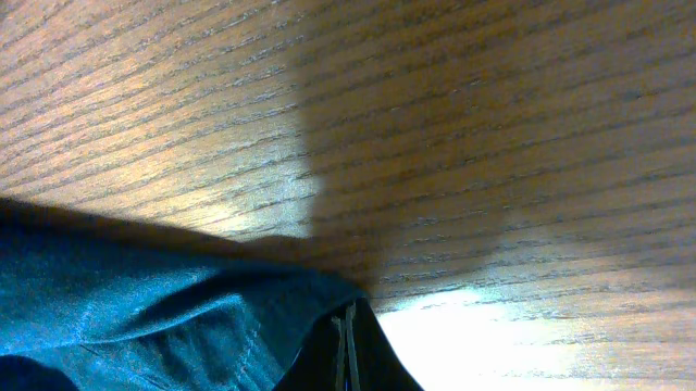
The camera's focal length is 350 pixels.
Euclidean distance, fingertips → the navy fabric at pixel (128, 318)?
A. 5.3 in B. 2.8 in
B. 2.8 in
